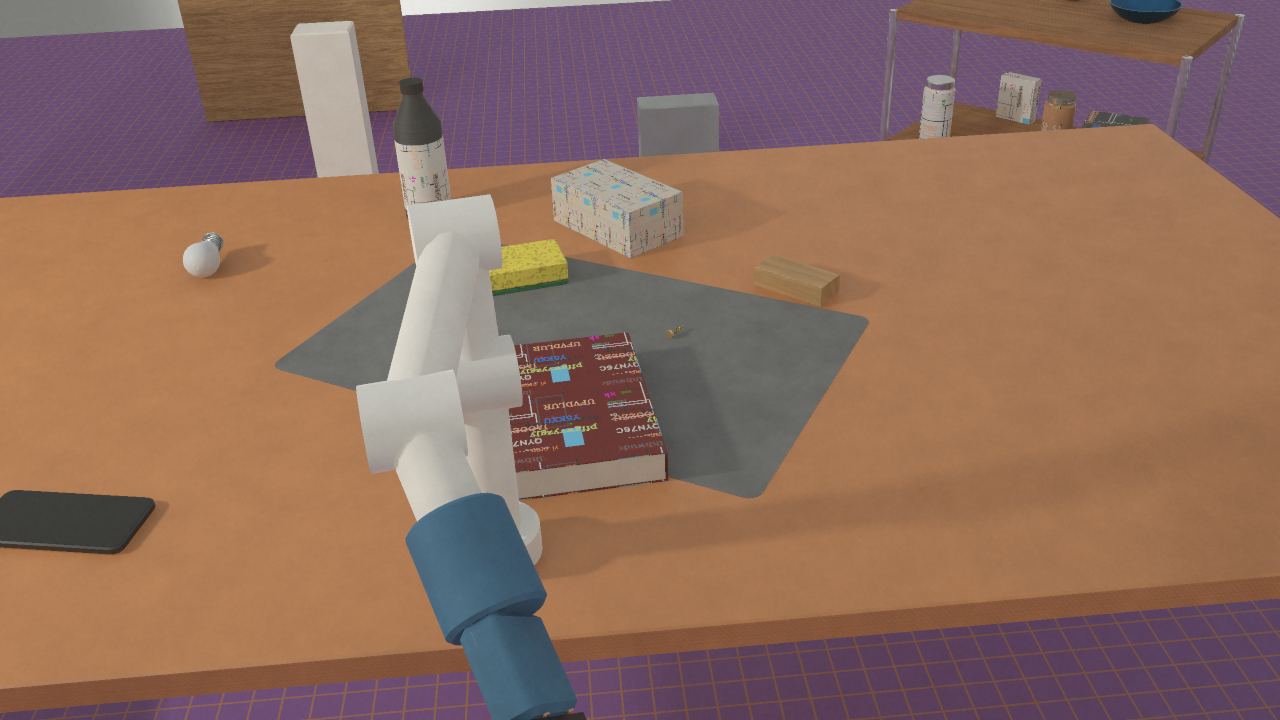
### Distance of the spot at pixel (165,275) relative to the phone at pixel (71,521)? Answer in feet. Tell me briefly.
About 1.6 feet, straight-line.

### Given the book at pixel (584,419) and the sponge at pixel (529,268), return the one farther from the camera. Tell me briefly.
The sponge is deeper.

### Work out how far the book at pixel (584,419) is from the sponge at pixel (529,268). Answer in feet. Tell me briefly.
About 1.1 feet.

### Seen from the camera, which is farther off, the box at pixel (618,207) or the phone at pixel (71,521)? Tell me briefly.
The box is further away.

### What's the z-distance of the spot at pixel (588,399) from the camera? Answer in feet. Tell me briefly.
Maybe 3.6 feet.

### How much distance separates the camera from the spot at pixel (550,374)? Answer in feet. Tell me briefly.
Maybe 3.8 feet.

